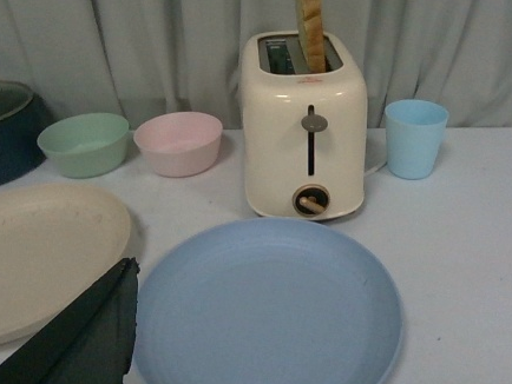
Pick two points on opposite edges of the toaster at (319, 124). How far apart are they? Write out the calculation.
Real span ≈ 12.7 cm
Endpoints: (244, 126), (366, 124)
Span in pixels = √((366 − 244)² + (126 − 124)²) = 122 px
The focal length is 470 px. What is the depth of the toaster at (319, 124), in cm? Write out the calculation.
Depth = focal length × real span ÷ span in pixels = 470 × 12.7 ÷ 122 = 48.9 cm
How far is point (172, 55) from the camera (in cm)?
64.7
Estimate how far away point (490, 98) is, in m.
0.696
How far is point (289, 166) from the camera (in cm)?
48.2
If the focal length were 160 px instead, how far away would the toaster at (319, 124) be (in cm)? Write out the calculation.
Depth = focal length × real span ÷ span in pixels = 160 × 12.7 ÷ 122 = 16.7 cm
